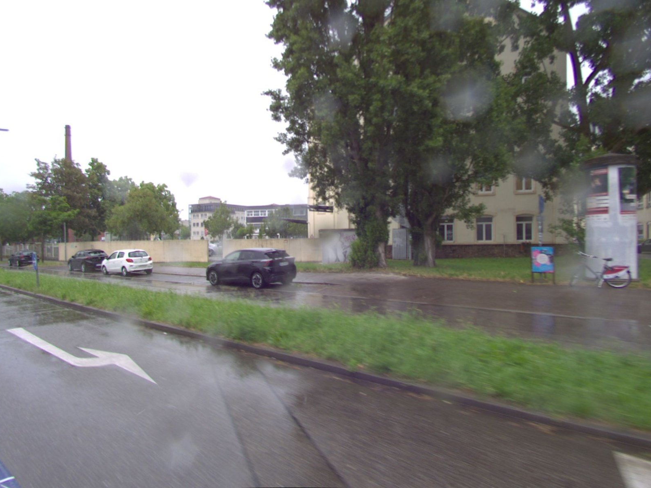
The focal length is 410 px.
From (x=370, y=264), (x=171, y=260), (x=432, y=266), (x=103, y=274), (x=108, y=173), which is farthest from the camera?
(x=108, y=173)

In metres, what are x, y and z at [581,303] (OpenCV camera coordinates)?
(6.40, 1.46, 10.73)

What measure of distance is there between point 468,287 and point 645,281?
5.36 meters

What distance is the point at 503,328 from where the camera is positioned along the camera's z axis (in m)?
32.4

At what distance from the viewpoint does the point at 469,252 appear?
33.1 meters

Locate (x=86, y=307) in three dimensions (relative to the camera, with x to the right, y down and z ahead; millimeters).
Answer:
(-5837, 1499, 9507)

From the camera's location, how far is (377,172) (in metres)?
17.3

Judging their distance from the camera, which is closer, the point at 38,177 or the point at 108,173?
the point at 38,177

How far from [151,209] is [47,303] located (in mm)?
27966

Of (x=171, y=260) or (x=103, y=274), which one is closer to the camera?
(x=103, y=274)

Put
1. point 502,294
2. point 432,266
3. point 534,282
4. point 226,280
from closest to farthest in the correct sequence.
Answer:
1. point 502,294
2. point 534,282
3. point 226,280
4. point 432,266

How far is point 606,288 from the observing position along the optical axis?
44.2 feet

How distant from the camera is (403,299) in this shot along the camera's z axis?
39.9 ft

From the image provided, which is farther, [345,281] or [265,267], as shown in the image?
[345,281]

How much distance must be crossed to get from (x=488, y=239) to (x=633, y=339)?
2045 cm

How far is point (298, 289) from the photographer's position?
49.0ft

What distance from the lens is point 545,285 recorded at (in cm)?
1413

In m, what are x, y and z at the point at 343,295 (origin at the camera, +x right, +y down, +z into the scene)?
(0.57, 1.62, 13.26)

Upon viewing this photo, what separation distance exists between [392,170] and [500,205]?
18.4 meters

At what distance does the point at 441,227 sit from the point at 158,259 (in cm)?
2372

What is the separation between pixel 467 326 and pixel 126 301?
1127 inches

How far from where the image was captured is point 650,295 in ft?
37.8

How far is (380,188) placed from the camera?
688 inches
